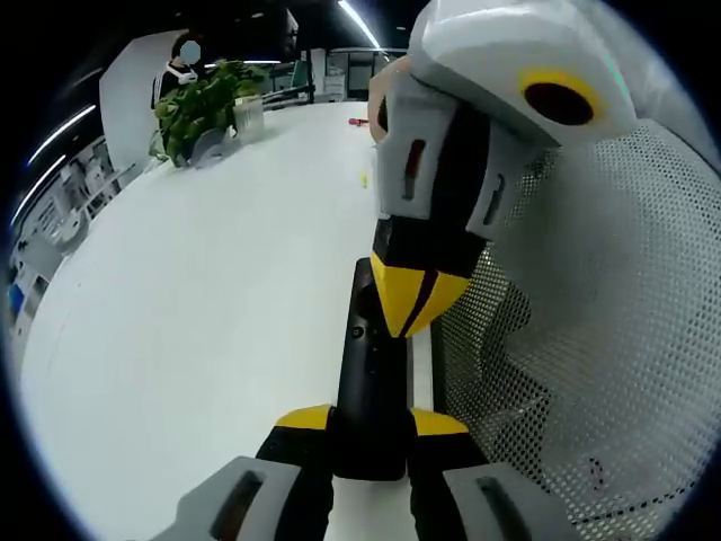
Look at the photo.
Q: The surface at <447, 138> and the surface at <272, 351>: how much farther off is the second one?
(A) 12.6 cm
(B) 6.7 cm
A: B
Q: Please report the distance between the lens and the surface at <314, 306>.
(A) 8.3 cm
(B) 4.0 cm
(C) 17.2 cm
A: C
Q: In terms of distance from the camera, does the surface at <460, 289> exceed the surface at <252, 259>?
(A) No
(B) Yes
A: A
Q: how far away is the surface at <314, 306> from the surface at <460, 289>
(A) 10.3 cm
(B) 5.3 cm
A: A
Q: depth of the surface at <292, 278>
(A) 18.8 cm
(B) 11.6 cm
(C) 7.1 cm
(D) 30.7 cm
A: A
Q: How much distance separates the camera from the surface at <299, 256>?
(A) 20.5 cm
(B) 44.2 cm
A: A
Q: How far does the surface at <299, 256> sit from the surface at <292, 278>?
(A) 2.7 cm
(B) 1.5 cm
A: A
